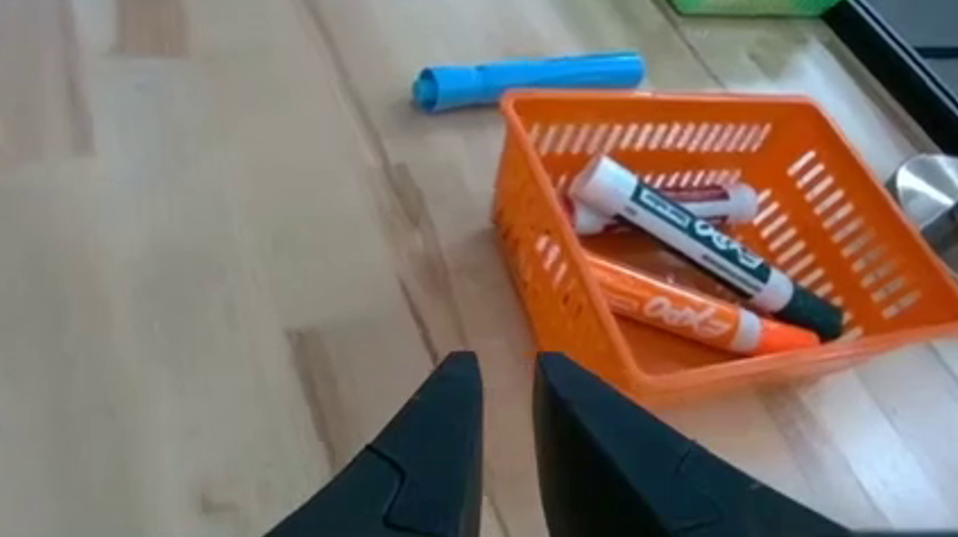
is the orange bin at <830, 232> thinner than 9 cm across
no

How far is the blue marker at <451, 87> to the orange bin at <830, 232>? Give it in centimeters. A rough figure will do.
16 cm

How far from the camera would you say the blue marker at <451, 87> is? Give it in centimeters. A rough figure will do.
31 cm

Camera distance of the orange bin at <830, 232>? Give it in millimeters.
295 mm

